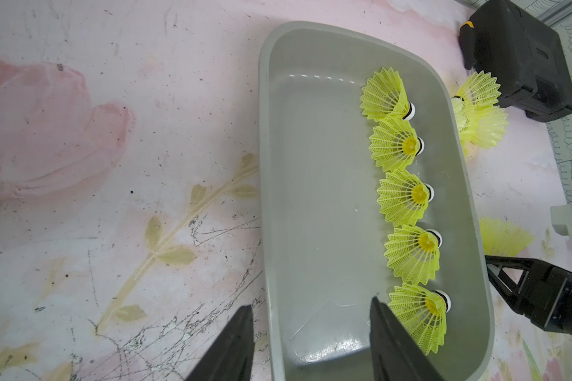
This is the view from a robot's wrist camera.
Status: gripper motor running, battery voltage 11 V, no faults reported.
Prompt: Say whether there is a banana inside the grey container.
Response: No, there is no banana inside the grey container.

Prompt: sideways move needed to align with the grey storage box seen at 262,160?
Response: Left 4.0 centimetres.

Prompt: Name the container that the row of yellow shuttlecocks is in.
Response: A grey tray

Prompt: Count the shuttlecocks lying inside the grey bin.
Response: There are five shuttlecocks inside the bin.

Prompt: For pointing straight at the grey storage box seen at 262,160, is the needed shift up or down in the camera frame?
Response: Up.

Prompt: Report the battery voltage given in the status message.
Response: 11 V

